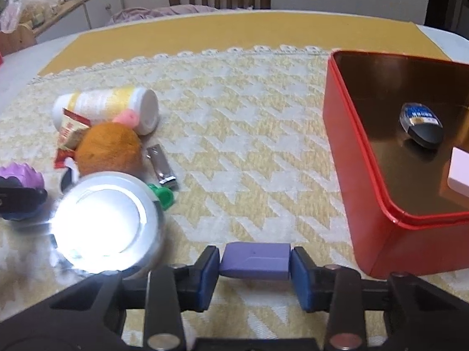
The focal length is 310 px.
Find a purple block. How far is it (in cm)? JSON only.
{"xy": [245, 260], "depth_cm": 14.1}
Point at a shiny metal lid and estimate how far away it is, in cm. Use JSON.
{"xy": [107, 224], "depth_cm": 17.0}
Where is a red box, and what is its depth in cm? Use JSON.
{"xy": [392, 238], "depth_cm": 14.4}
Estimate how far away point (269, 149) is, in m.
0.260
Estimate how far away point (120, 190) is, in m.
0.184
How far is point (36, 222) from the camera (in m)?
0.215
